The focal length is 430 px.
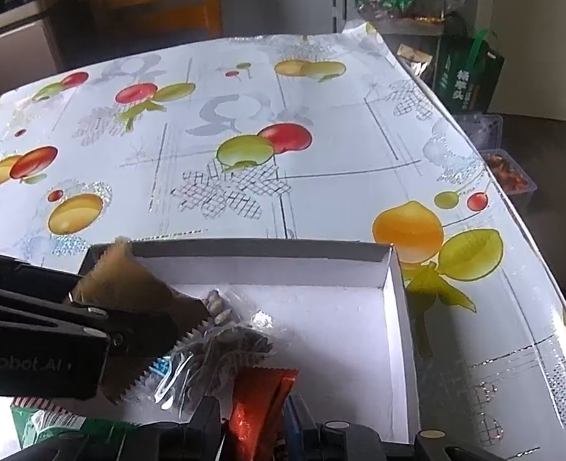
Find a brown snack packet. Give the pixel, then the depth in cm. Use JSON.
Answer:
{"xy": [129, 287], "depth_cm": 17.8}

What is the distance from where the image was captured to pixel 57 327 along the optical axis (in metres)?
0.107

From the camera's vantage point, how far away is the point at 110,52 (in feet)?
4.170

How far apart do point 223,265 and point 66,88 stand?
476 millimetres

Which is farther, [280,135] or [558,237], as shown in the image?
[558,237]

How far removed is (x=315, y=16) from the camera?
1.368 meters

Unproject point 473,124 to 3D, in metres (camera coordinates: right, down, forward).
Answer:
(0.694, -0.409, 1.454)

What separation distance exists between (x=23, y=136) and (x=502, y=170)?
145.1cm

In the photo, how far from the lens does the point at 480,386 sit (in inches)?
8.57

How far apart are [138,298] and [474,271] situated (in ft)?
0.697

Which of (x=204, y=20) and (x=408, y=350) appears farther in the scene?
(x=204, y=20)

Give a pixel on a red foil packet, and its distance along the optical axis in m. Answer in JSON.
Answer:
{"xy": [257, 415], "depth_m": 0.130}

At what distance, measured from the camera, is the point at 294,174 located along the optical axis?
368 millimetres

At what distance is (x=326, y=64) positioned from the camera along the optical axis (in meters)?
0.531

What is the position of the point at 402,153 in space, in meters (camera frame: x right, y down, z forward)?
(0.107, -0.070, 0.374)

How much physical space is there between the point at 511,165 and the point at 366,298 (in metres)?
1.434

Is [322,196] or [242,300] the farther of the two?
[322,196]

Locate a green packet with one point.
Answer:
[53,421]

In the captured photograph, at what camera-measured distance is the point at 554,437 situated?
18.1cm

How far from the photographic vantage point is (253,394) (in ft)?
0.450

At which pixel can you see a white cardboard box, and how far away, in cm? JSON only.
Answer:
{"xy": [396, 311], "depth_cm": 23.4}
